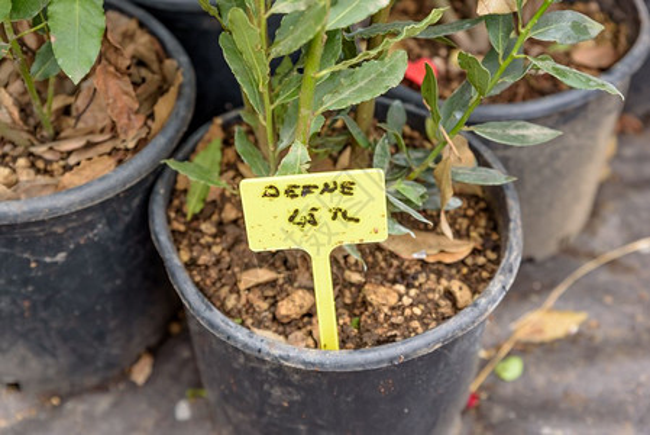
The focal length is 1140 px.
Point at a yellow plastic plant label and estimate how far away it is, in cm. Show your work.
Location: (316, 224)
Opposite edges: (291, 176), (338, 348)
Apparent size = √((338 − 291)² + (348 − 176)²) = 178 px
True size ≈ 10.5 cm
Depth = focal length × true size ÷ apparent size = 1140 × 10.5 ÷ 178 = 67.2 cm
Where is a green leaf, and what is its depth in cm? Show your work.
Location: (421, 35)
Opposite edges: (345, 35), (482, 19)
Apparent size = √((482 − 345)² + (35 − 19)²) = 138 px
True size ≈ 8.6 cm
Depth = focal length × true size ÷ apparent size = 1140 × 8.6 ÷ 138 = 71.0 cm
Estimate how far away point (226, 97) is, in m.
0.947
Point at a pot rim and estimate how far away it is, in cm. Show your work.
Location: (332, 357)
Opposite edges: (170, 276), (500, 299)
Apparent size = √((500 − 170)² + (299 − 276)²) = 331 px
True size ≈ 20.9 cm
Depth = focal length × true size ÷ apparent size = 1140 × 20.9 ÷ 331 = 72.0 cm
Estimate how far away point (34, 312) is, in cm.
82.0
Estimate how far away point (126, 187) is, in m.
0.777
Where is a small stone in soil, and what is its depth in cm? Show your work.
Location: (294, 306)
Opposite edges: (277, 318), (311, 295)
Apparent size = √((311 − 277)² + (318 − 295)²) = 41 px
True size ≈ 2.8 cm
Depth = focal length × true size ÷ apparent size = 1140 × 2.8 ÷ 41 = 77.9 cm
